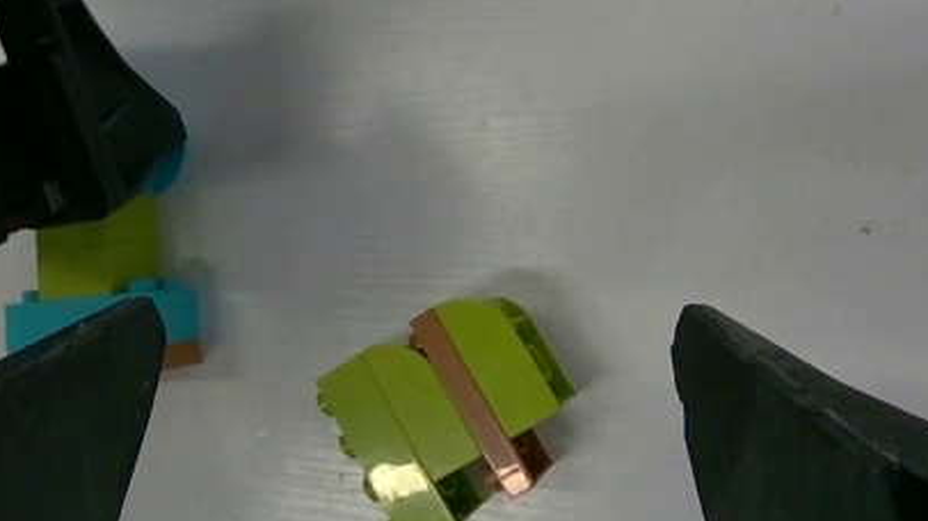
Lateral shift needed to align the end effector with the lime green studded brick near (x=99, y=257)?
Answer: left by 12.0 centimeters
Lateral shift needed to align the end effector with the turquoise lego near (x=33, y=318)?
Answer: left by 14.6 centimeters
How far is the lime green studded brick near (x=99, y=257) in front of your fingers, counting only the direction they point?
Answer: 11.2 centimeters
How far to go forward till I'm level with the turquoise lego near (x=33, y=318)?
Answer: 9.6 centimeters
